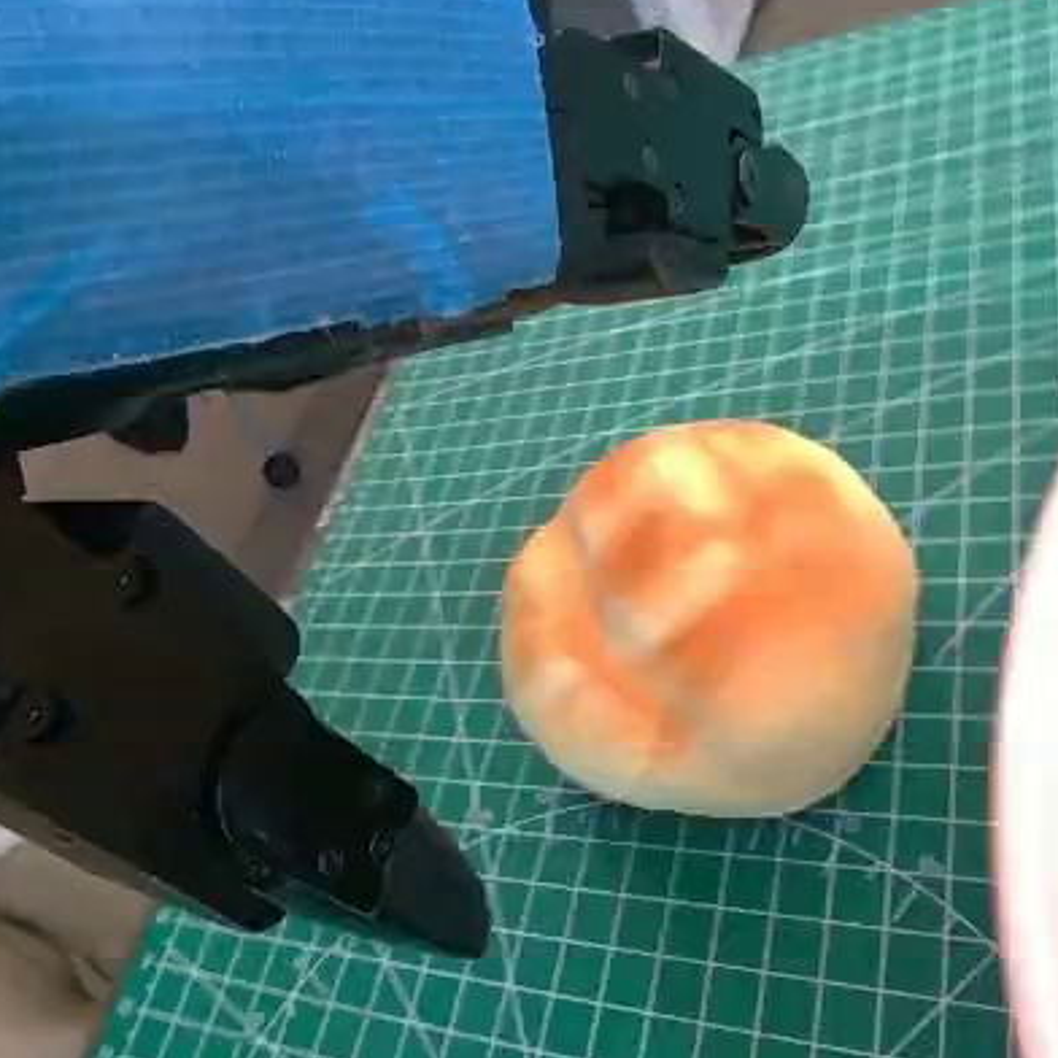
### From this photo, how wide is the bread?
0.072 m

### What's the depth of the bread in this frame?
0.174 m

